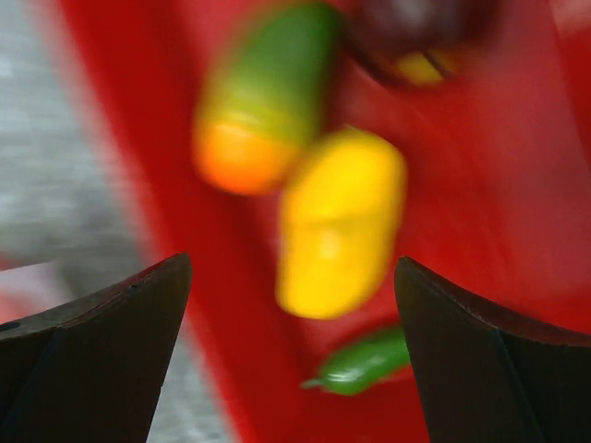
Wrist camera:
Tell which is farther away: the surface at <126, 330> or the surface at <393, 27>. The surface at <393, 27>
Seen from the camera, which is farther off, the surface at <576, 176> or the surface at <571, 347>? The surface at <576, 176>
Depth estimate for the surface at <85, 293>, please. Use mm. Approx. 327 mm
